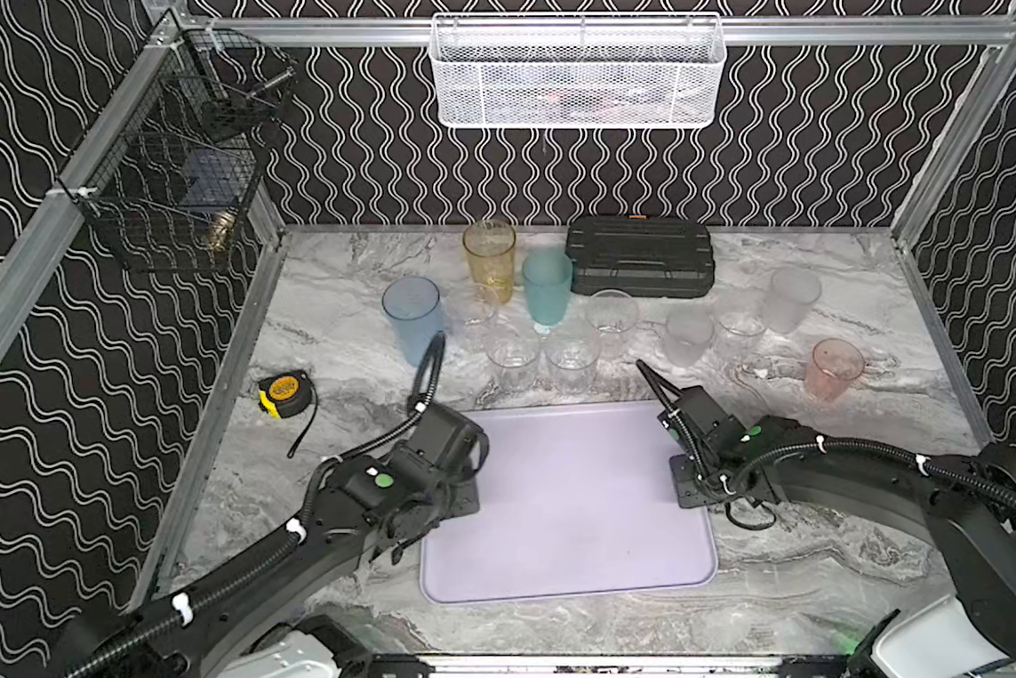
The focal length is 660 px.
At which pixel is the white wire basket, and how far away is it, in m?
(556, 71), 0.615 m
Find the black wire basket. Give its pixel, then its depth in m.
(171, 171), 0.952 m
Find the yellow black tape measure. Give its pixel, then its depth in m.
(283, 393), 0.975 m
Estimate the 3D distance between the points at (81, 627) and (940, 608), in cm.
64.7
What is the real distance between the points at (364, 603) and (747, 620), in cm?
47.5
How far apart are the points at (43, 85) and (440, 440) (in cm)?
57.5
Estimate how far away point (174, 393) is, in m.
0.97
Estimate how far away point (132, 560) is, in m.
0.88
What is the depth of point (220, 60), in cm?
99.5
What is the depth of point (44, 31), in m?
0.71
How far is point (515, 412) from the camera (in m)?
0.98
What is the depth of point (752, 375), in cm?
103.6
